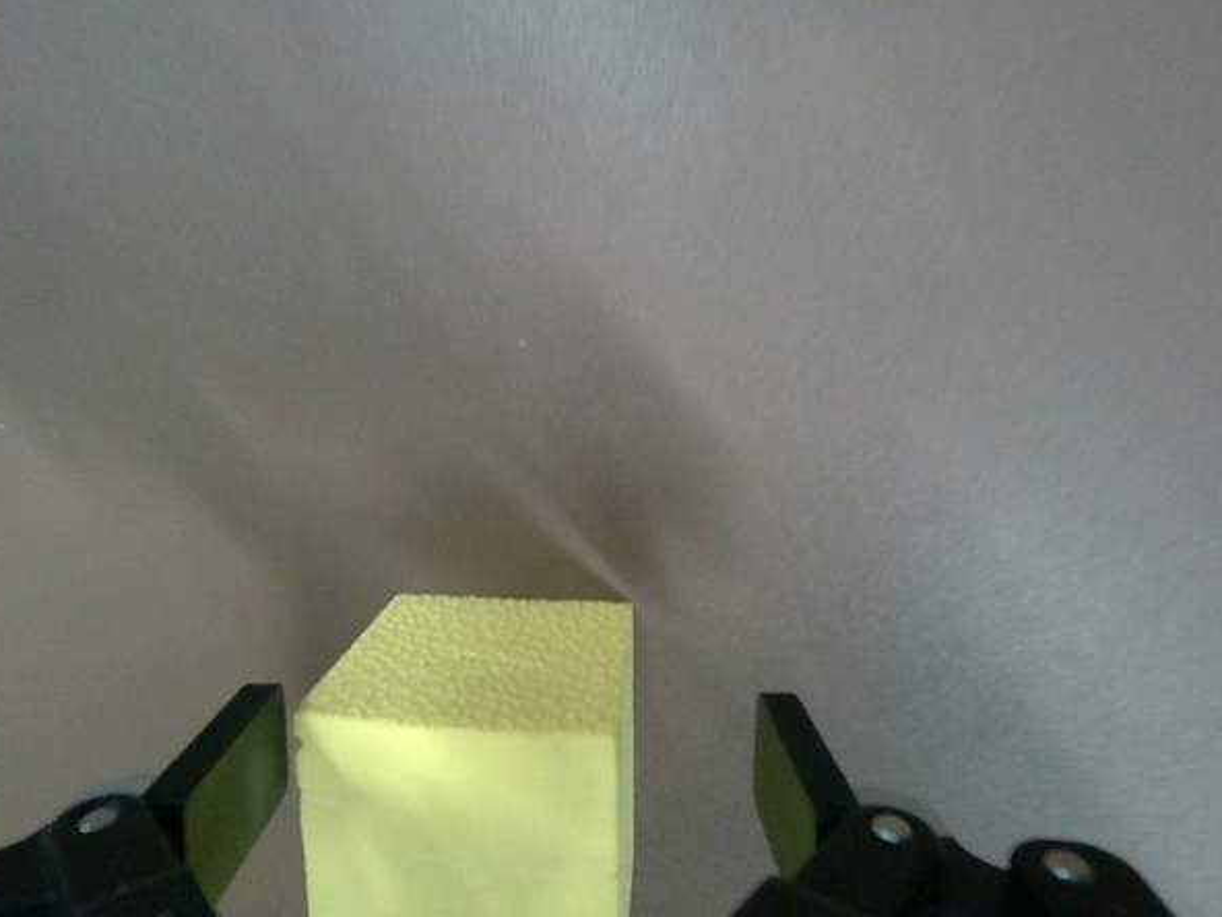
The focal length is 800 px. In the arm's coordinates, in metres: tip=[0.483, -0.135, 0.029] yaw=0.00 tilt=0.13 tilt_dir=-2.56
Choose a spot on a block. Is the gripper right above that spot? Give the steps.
Block: pixel (471, 752)
Where the gripper would land: (521, 732)
Error right in the image ≈ -0.005 m
Error up in the image ≈ 0.009 m (measured in the arm's xy plane; from this camera angle, the point appears below the landing spot)
Image right, in the arm's axes = (cos(yaw), sin(yaw)) = (cos(0.00), sin(0.00)) = (1.000, 0.000)
Image up, in the arm's axes = (-sin(yaw), cos(yaw)) = (0.000, 1.000)
Move = error right · image right + error up · image up = -0.005 · (1.000, 0.000) + 0.009 · (0.000, 1.000) = (-0.005, 0.009) m
New position = tip + move = (0.483, -0.135) + (-0.005, 0.009) = (0.478, -0.126) m
Length of the move = √((-0.005)² + 0.009²) = 0.010 m
Lined up (within 0.02 m)? 0.010 < 0.02, so yes
